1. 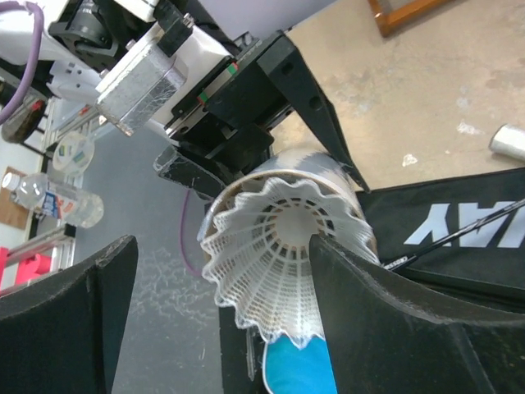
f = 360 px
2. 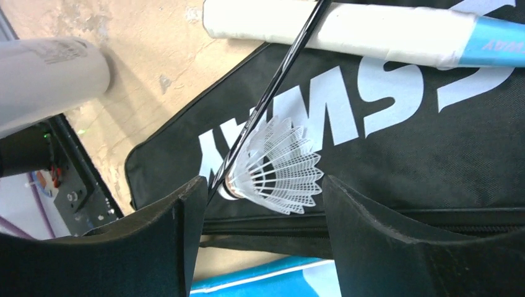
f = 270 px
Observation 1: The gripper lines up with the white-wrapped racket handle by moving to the right.
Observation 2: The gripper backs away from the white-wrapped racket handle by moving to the left.
